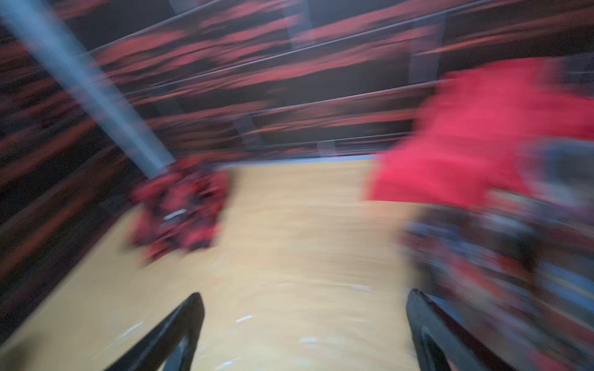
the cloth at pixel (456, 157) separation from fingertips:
29.7 centimetres
